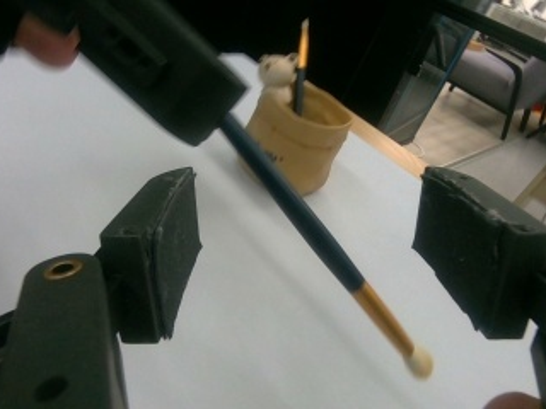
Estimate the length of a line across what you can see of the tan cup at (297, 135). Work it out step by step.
Real size: about 7.3 cm
Edge pixels: (253, 115), (335, 153)
Size in the image = sqrt((335 - 253)^2 + (153 - 115)^2) = 90 px
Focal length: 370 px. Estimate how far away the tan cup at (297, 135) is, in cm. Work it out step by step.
Distance = focal length * real size / size in the image = 370 * 7.3 / 90 = 30.0 cm
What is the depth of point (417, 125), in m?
2.065
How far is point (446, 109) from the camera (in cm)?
316.2
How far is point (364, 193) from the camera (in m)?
0.367
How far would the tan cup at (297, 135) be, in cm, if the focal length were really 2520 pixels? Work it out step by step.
Distance = focal length * real size / size in the image = 2520 * 7.3 / 90 = 204.4 cm
